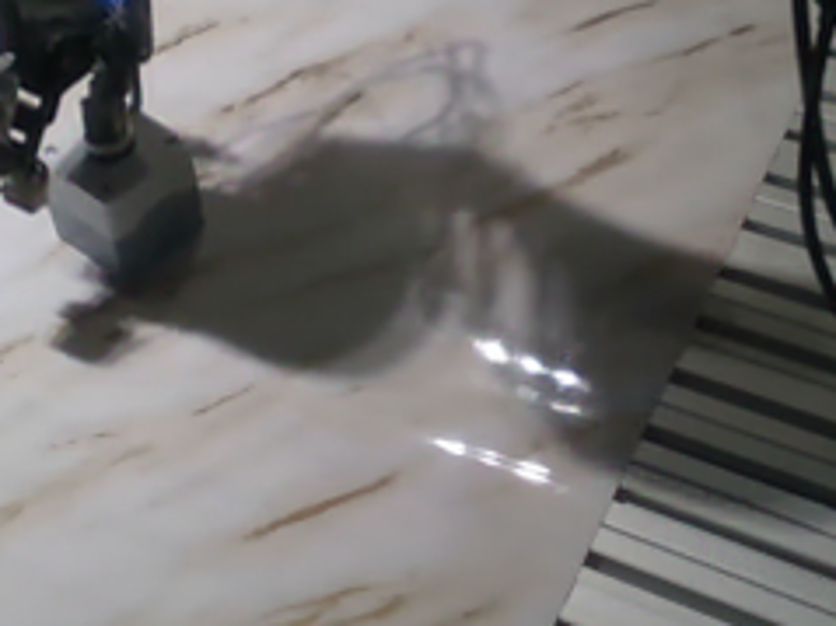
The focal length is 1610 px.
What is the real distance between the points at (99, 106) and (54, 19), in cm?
13.4
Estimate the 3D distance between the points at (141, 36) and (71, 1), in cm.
11.4
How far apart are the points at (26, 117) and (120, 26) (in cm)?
9.2
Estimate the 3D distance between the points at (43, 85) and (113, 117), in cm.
9.2
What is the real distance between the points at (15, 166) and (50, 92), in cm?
4.7
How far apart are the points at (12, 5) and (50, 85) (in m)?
0.057
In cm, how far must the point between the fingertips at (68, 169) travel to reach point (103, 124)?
3.8
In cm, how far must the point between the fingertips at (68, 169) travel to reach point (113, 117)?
4.2
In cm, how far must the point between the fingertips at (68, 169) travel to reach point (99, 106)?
4.3
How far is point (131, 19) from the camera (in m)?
0.927
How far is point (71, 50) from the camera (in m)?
0.878
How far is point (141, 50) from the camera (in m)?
0.942
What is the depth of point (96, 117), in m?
0.966
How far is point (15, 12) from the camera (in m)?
0.828
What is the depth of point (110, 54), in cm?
90.4
